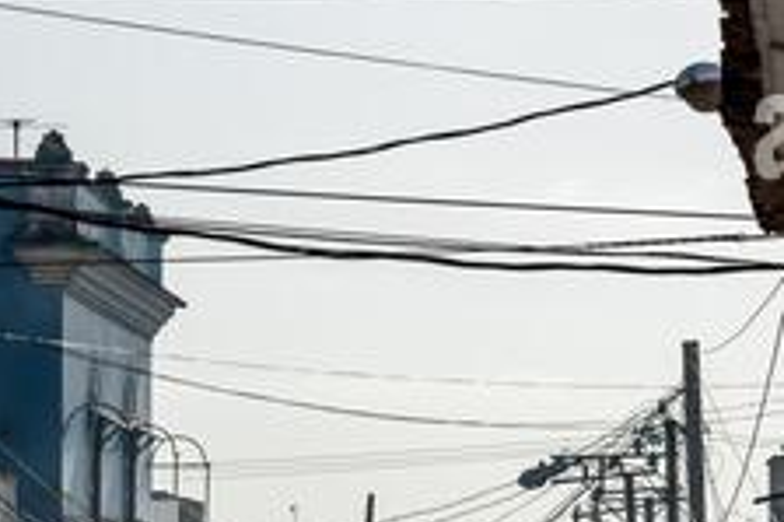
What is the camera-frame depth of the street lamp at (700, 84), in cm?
1812.5
